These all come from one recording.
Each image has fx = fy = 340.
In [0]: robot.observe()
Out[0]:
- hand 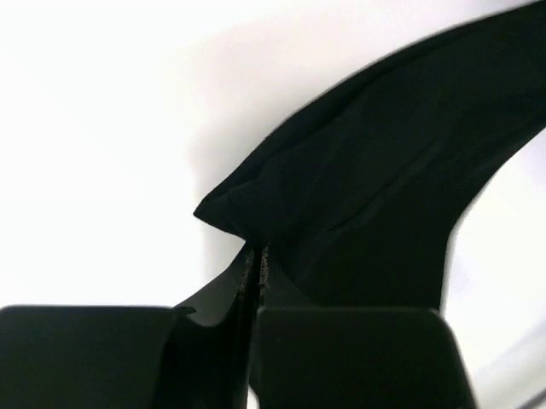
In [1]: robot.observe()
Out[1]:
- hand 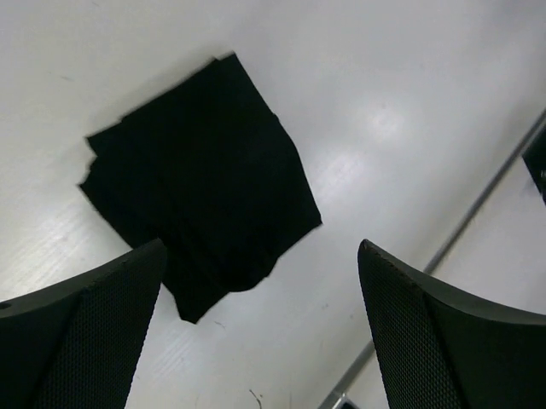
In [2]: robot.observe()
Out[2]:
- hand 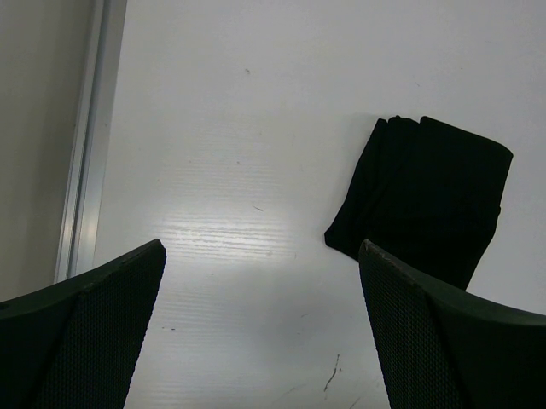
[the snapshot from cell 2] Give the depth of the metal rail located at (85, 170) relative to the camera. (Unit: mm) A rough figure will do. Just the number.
374
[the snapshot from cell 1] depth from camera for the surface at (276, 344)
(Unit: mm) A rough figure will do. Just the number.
354
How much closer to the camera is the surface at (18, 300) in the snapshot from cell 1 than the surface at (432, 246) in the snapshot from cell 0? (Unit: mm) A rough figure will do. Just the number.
229
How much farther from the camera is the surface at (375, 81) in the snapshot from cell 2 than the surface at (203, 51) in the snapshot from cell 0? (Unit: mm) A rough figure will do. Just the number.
68
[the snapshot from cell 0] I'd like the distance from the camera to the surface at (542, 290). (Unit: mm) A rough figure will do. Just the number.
440
